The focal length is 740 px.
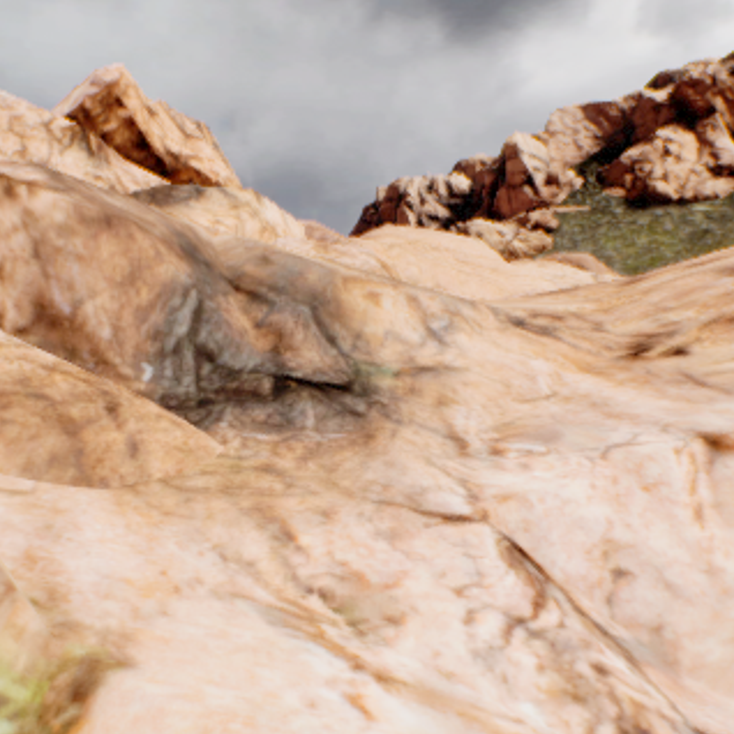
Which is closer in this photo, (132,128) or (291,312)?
(291,312)

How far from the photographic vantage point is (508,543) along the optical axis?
7.82 m

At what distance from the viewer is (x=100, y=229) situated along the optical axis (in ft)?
34.3

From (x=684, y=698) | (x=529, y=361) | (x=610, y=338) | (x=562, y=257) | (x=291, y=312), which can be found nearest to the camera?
(x=684, y=698)

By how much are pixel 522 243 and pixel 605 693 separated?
2862 inches

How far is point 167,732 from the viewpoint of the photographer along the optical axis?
419cm

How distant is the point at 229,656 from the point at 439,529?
323cm

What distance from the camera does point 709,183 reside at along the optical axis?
7899 cm

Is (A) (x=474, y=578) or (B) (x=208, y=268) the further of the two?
(B) (x=208, y=268)

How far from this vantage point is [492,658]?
20.0ft

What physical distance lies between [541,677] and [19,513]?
16.6 feet

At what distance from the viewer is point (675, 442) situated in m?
9.62

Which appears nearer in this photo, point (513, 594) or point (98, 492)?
point (513, 594)

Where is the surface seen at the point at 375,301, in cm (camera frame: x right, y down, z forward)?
(9, -104, 1268)

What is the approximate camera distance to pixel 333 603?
6596 mm

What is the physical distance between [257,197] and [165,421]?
10021 millimetres

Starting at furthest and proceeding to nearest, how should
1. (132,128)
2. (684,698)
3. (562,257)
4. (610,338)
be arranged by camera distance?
(562,257) > (132,128) > (610,338) > (684,698)

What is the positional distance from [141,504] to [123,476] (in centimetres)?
58

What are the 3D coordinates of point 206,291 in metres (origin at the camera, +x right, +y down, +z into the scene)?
(-2.45, -1.09, 11.19)

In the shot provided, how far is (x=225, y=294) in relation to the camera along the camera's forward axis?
11.8 m

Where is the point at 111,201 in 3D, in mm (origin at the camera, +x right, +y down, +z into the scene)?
(-3881, -2444, 11252)

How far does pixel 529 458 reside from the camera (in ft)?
31.4

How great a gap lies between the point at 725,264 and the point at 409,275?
439 inches
